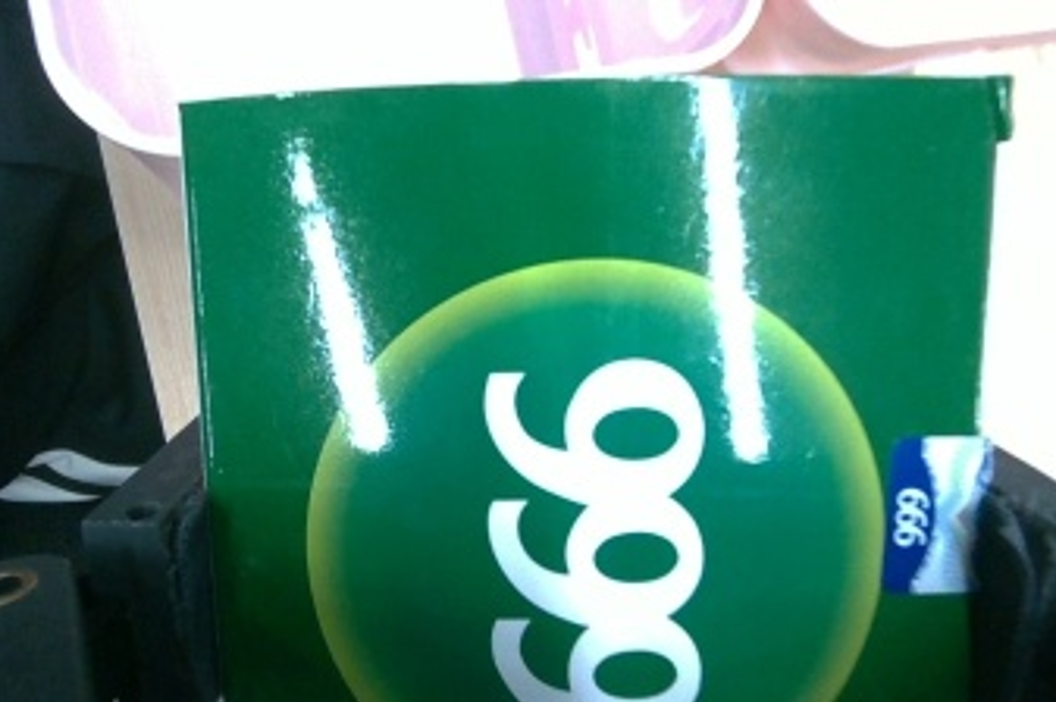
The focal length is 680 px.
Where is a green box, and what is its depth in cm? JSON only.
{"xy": [590, 305], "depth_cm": 6.5}
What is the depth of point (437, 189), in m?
0.064
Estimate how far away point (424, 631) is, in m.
0.069
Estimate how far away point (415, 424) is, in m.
0.067
